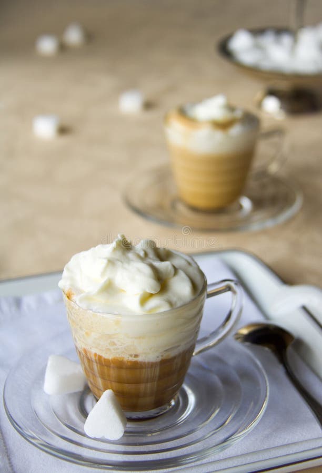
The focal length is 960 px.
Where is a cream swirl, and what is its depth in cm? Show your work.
Location: (131, 278)
Edge pixels: (61, 278), (203, 279)
Span in pixels = sqrt((203 - 61)**2 + (279 - 278)**2) = 142 px
Physical span ~ 6.4 cm
Depth = focal length * physical span / span in pixels = 960 * 6.4 / 142 = 43.3 cm
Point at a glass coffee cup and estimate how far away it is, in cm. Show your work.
Location: (147, 348)
Edge pixels: (83, 371), (240, 311)
Span in pixels = sqrt((240 - 83)**2 + (371 - 311)**2) = 168 px
Physical span ~ 7.7 cm
Depth = focal length * physical span / span in pixels = 960 * 7.7 / 168 = 44.0 cm
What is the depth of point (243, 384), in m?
0.462
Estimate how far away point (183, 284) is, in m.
0.434
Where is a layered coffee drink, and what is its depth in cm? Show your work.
Location: (134, 319)
Edge pixels: (122, 235), (149, 412)
Span in pixels = sqrt((149 - 122)**2 + (412 - 235)**2) = 179 px
Physical span ~ 8.1 cm
Depth = focal length * physical span / span in pixels = 960 * 8.1 / 179 = 43.4 cm
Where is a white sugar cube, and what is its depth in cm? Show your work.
Location: (106, 418)
Edge pixels: (100, 438), (112, 391)
Span in pixels = sqrt((112 - 100)**2 + (438 - 391)**2) = 49 px
Physical span ~ 2.1 cm
Depth = focal length * physical span / span in pixels = 960 * 2.1 / 49 = 41.1 cm
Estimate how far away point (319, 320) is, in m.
0.526
